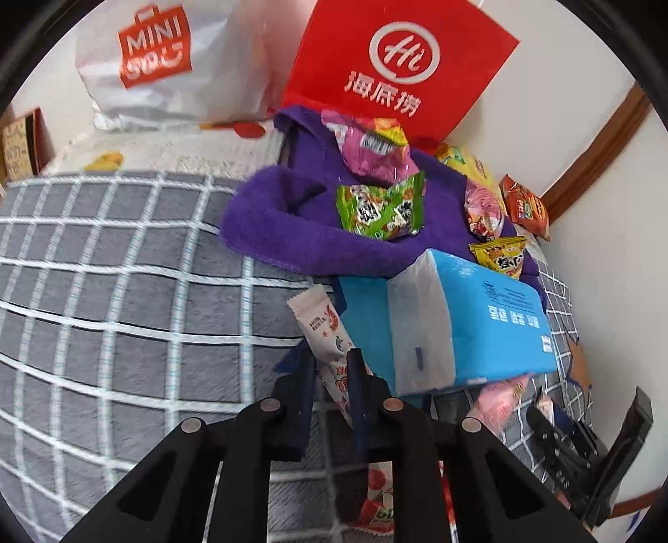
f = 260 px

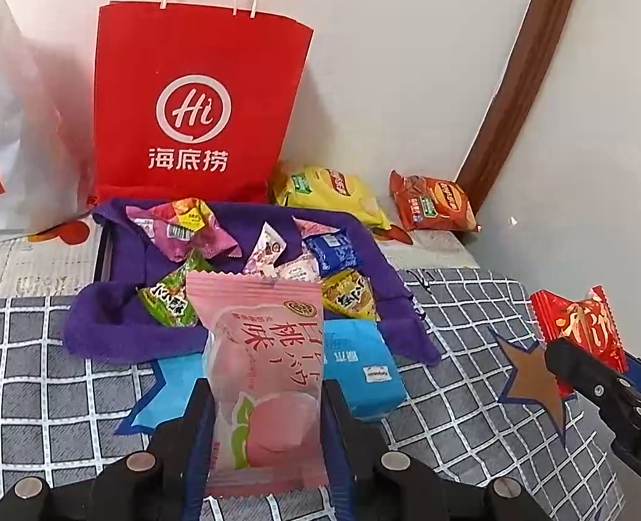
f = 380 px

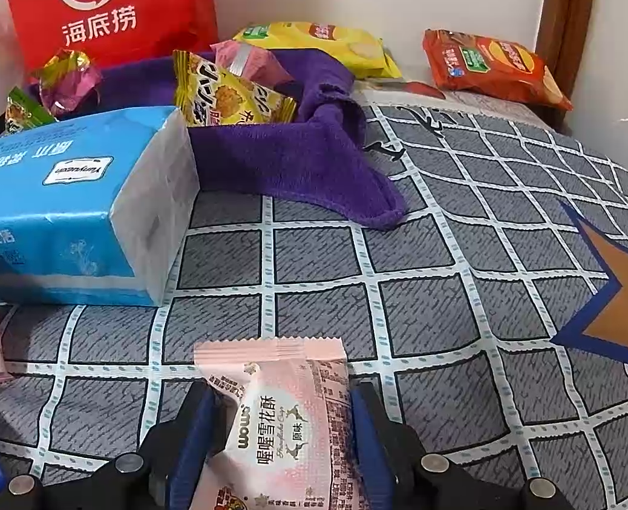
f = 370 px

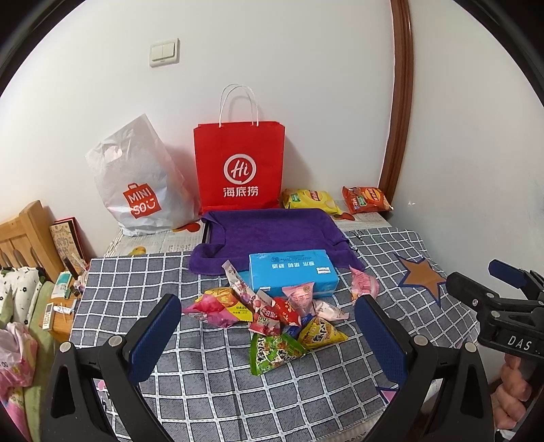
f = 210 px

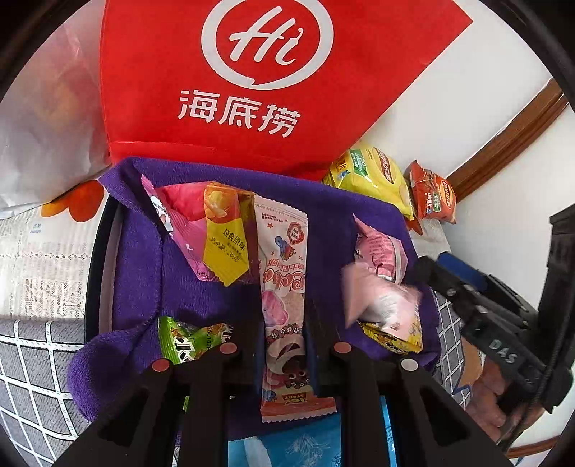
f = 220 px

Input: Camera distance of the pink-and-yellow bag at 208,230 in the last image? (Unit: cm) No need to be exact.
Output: 11 cm
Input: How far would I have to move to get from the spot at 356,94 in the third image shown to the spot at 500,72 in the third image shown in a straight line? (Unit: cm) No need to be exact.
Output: 20 cm
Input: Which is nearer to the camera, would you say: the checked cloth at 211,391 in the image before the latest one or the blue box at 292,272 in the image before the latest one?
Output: the checked cloth
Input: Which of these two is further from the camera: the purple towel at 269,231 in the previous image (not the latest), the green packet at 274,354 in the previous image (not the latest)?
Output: the purple towel
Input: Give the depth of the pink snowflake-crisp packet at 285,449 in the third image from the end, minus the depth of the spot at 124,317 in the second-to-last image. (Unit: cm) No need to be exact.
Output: -22 cm
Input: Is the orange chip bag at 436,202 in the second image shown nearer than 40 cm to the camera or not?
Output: no
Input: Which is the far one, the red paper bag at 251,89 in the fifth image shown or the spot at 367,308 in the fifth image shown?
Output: the spot at 367,308 in the fifth image shown
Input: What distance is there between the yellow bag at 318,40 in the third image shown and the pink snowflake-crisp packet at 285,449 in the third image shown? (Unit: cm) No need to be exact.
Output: 39 cm
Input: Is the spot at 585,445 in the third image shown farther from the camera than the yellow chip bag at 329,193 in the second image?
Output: no
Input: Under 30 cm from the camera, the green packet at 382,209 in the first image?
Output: yes
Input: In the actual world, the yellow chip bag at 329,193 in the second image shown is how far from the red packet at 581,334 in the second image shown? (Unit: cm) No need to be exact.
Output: 44 cm
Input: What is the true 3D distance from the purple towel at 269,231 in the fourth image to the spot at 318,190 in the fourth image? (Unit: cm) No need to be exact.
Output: 29 cm
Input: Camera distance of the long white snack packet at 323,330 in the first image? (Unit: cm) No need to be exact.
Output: 12 cm
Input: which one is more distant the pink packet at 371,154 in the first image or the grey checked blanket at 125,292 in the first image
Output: the pink packet
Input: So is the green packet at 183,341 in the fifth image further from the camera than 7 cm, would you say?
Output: yes
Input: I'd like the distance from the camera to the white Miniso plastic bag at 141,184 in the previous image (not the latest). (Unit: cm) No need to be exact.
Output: 44 cm
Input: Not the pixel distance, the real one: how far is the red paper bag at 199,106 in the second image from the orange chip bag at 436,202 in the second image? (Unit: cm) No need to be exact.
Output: 46 cm
